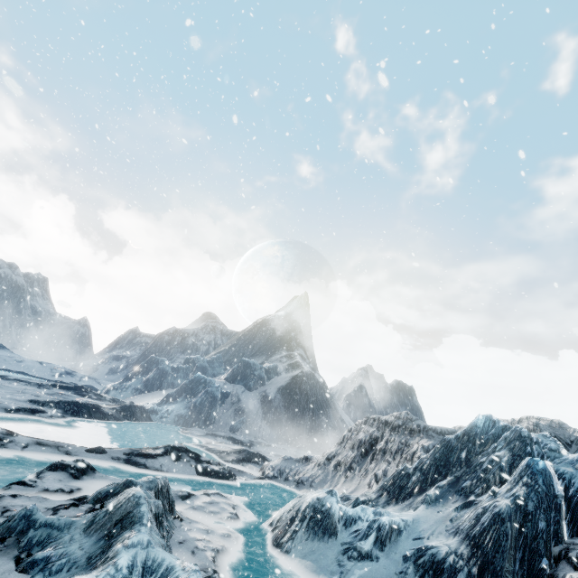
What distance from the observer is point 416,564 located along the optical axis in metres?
7.37

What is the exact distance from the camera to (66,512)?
581 cm

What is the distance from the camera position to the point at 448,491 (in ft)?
32.9

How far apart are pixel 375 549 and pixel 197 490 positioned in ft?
23.4

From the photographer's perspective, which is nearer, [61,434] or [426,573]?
[426,573]

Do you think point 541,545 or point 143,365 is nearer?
point 541,545

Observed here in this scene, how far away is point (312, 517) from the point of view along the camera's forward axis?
8.30m

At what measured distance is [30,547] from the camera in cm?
489

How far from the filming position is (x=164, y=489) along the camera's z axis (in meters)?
7.55

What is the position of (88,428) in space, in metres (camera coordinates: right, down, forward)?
(-13.00, 9.07, 18.78)

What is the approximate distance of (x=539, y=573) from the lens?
686 cm

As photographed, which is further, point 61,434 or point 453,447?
point 61,434

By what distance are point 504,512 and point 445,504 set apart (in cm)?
206

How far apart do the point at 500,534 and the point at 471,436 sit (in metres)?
4.80

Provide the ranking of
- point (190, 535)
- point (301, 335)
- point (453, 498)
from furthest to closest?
point (301, 335) → point (453, 498) → point (190, 535)

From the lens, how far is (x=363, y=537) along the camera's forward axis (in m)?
8.05

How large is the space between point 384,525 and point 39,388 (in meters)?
33.8

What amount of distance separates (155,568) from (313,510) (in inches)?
201

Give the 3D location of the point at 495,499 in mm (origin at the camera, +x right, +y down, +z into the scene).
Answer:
(6070, 6202, 8500)

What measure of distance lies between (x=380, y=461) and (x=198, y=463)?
9.56 meters

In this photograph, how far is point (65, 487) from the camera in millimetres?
8125

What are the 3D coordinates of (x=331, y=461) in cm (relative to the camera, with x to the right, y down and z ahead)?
(253, 1021, 1706)

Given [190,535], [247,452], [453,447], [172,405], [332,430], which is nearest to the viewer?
[190,535]
